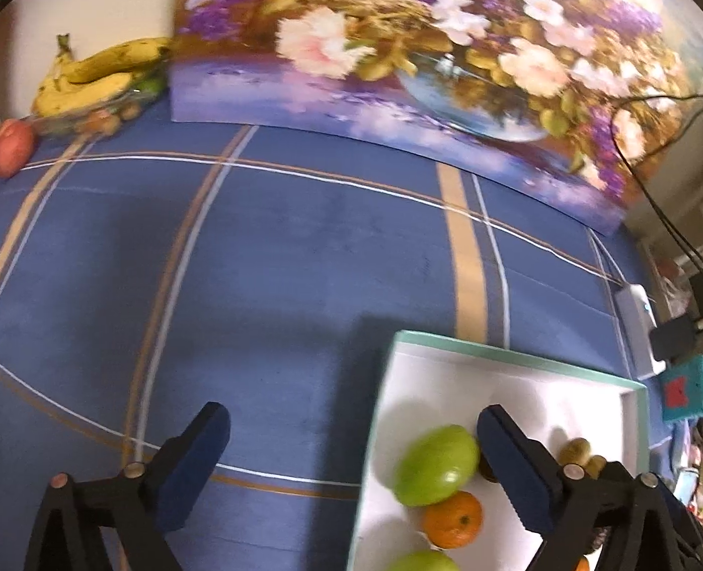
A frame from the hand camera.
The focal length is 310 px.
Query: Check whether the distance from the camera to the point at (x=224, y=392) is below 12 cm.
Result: No.
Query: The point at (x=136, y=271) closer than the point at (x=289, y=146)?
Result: Yes.
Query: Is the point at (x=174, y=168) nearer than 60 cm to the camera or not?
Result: Yes.
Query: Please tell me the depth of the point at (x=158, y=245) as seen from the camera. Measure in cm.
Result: 19.2
